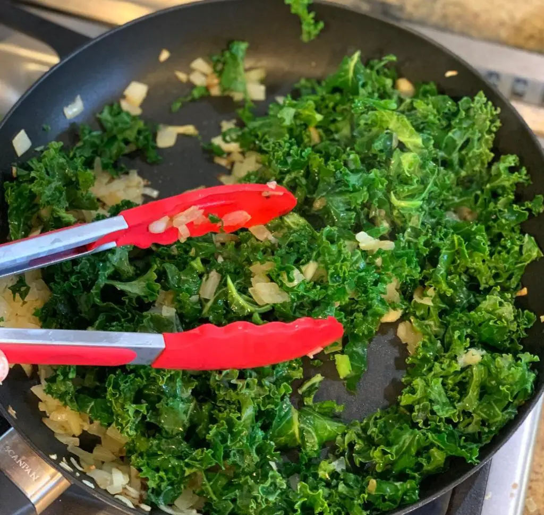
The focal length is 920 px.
[request] Longest side of the diced onion at (269, 293) — how long? No need to be exact.
[reply] about 2cm
[request] What width must the gripper clear to close on the diced onion at (269, 293)? No need to be exact.
[reply] about 1cm
[request] depth from camera for the diced onion at (269, 293)
No need to be exact.
[reply] about 45cm
